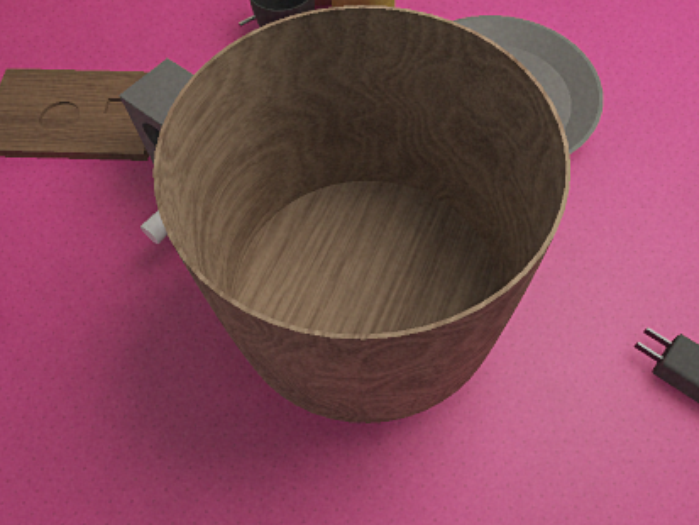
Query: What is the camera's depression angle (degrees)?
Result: 61 deg
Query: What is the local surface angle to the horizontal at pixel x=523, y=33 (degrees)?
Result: 33 deg
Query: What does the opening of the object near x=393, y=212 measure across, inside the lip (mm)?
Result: 189 mm
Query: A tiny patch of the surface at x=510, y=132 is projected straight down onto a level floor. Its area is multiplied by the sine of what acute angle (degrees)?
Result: 1 deg
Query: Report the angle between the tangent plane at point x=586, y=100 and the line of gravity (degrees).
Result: 57 deg
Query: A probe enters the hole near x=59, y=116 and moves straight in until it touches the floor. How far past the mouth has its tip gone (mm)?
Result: 3 mm
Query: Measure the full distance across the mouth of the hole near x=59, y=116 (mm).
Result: 31 mm
